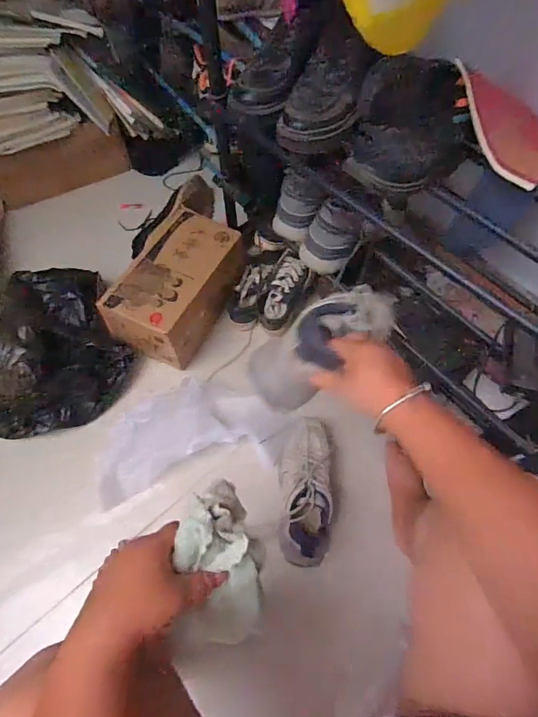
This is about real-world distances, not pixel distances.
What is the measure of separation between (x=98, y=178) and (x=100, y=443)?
784 millimetres

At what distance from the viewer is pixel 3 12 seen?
1.032 metres

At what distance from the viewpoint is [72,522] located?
0.887 m

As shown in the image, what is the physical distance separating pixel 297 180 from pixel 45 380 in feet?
2.152

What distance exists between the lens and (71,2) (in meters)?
1.066

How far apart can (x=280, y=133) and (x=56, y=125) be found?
774mm

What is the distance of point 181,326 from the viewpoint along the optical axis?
88.9 cm

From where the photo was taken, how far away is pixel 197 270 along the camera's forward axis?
2.966ft

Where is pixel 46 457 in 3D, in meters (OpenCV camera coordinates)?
(-0.467, 0.202, 0.928)

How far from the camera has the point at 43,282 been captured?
97.1 cm

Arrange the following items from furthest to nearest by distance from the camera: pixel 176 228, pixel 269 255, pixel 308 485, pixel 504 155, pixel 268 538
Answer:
pixel 269 255 → pixel 176 228 → pixel 268 538 → pixel 308 485 → pixel 504 155

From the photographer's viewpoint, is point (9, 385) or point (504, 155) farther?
point (9, 385)

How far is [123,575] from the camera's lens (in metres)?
0.380

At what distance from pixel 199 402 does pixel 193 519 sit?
21.38 inches

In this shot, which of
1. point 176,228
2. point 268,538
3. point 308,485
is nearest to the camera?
point 308,485

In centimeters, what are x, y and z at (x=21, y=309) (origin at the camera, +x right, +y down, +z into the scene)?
(-51.0, -10.7, 89.2)

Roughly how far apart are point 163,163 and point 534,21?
39.74 inches

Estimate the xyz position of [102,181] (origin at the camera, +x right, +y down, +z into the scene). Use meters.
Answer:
(-0.495, -0.537, 1.247)

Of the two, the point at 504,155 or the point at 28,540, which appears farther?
the point at 28,540

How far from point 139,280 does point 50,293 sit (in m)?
0.223

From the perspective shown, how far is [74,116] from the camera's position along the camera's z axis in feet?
3.644

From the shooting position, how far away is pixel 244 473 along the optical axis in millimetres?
875
